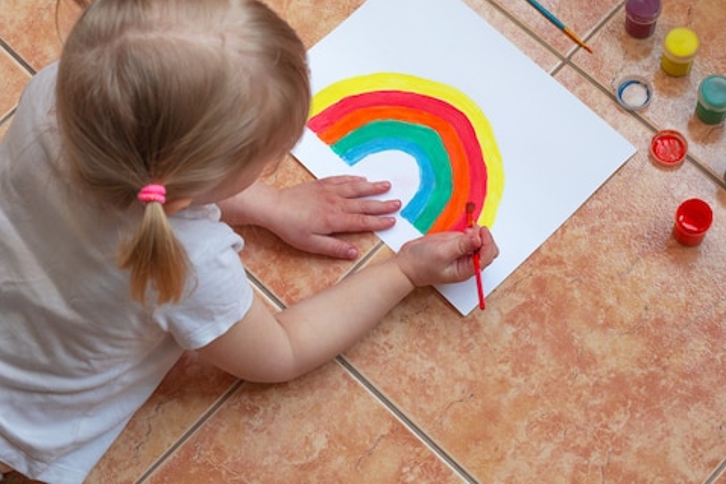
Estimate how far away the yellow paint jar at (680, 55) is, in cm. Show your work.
Edge pixels: (680, 27), (680, 77)
Real span ≈ 5.6 cm
Span in the image = 77 − 27 = 50 px
Focal length ≈ 1110 px
Depth = focal length × real span / span in the image = 1110 × 5.6 / 50 = 124.3 cm
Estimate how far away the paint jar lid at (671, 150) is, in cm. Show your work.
Edge pixels: (649, 148), (688, 148)
Real span ≈ 4.3 cm
Span in the image = 688 − 649 = 39 px
Depth = focal length × real span / span in the image = 1110 × 4.3 / 39 = 122.4 cm
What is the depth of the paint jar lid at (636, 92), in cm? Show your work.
Edge pixels: (614, 94), (652, 94)
Real span ≈ 4.3 cm
Span in the image = 652 − 614 = 38 px
Depth = focal length × real span / span in the image = 1110 × 4.3 / 38 = 125.6 cm
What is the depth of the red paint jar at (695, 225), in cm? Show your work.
Edge pixels: (692, 197), (692, 247)
Real span ≈ 5.3 cm
Span in the image = 247 − 197 = 50 px
Depth = focal length × real span / span in the image = 1110 × 5.3 / 50 = 117.7 cm
